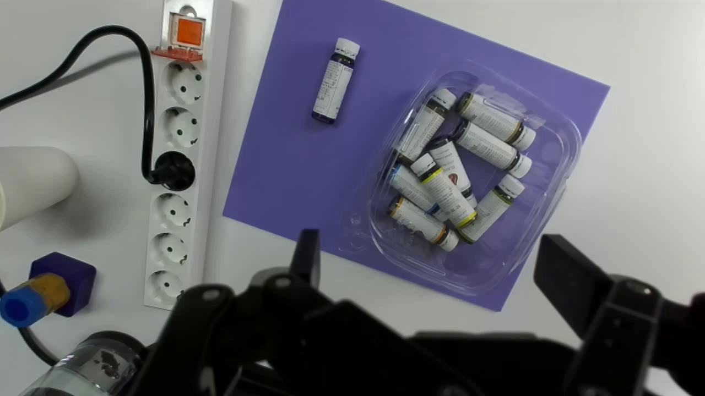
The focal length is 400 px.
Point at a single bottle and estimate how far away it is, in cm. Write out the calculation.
Location: (334, 82)
Opposite edges: (322, 121), (349, 40)
Apparent size = √((349 - 322)² + (121 - 40)²) = 85 px
Actual size ≈ 7.8 cm
Distance from the camera = focal length × actual size / apparent size = 400 × 7.8 / 85 = 36.7 cm
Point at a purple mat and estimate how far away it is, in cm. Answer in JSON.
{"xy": [281, 164], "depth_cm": 42.4}
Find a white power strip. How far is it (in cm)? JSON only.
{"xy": [184, 231], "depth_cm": 41.1}
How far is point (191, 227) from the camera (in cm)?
40.8
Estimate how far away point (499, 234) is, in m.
0.43
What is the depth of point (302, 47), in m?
0.39
